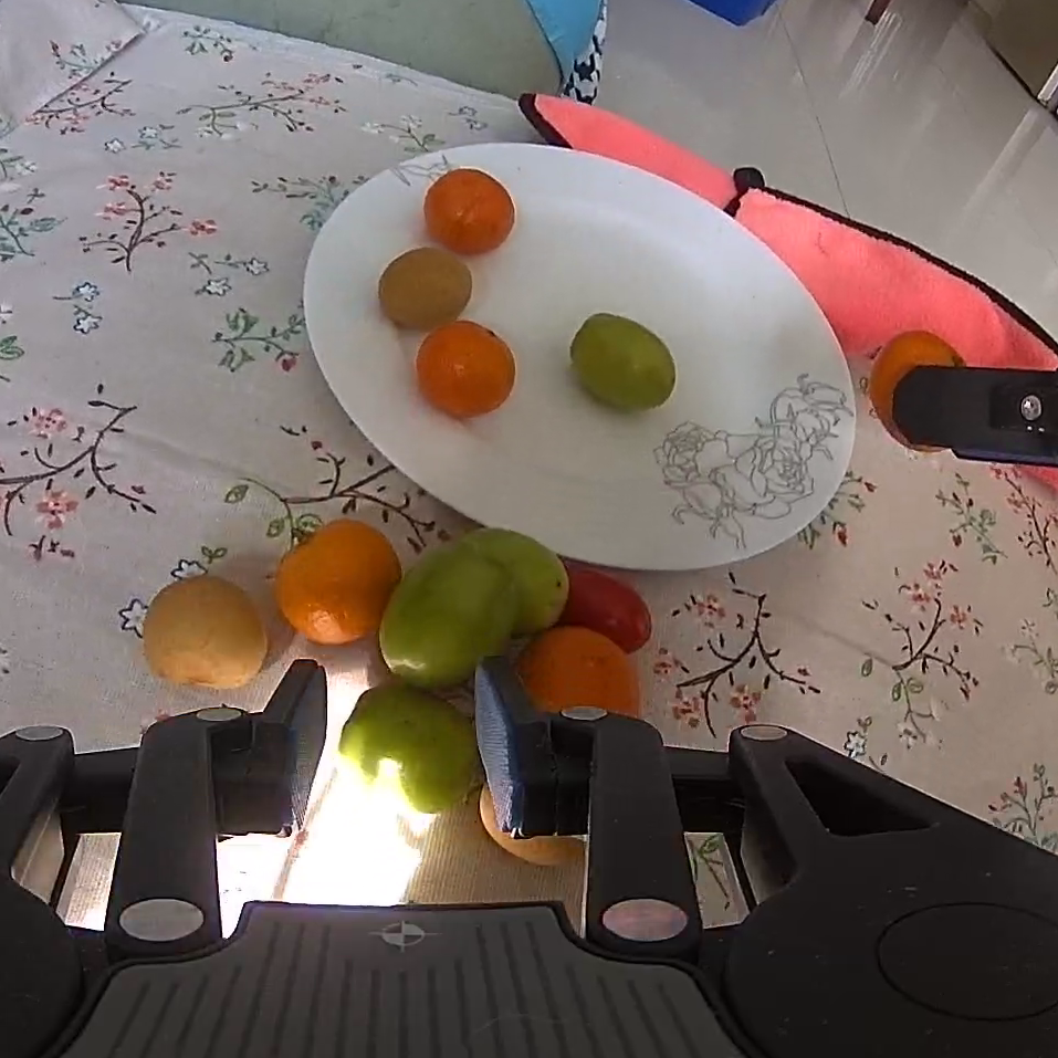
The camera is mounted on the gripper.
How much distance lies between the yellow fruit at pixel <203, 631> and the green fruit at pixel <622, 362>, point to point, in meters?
roughly 0.154 m
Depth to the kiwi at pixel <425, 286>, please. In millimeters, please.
I'd say 261 mm.
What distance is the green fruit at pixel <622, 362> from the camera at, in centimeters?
That's 25.7 cm.
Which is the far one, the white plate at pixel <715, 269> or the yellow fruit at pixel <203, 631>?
The more distant is the white plate.
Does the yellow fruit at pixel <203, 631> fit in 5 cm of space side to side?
Yes.
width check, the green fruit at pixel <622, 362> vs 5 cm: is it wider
No.
